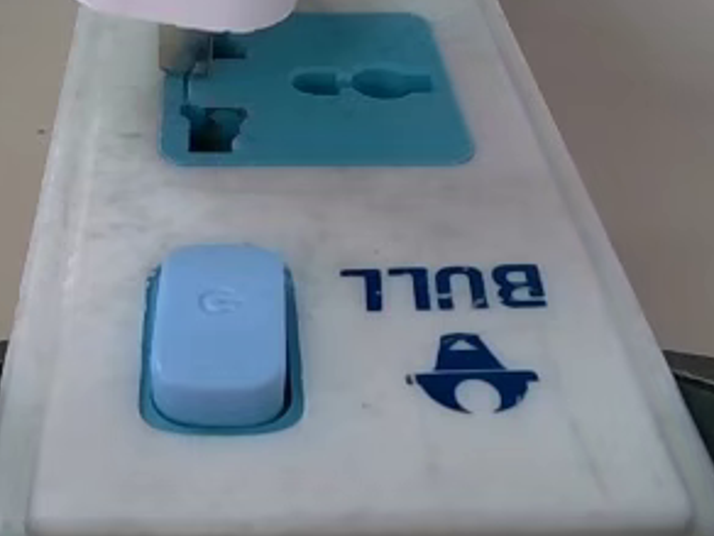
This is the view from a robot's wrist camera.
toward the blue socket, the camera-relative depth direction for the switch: farther
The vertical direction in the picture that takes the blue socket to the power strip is down.
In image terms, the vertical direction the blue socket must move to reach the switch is down.
